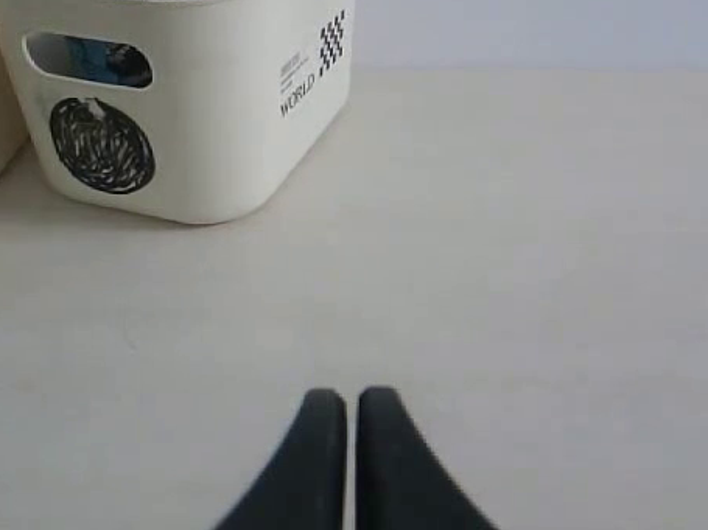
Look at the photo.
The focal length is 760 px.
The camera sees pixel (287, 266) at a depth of 437 mm.
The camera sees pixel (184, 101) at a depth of 407 mm.
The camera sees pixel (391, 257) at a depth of 445 mm.
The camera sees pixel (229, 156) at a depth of 437 mm.
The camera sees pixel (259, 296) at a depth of 418 mm.
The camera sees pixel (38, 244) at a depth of 456 mm.
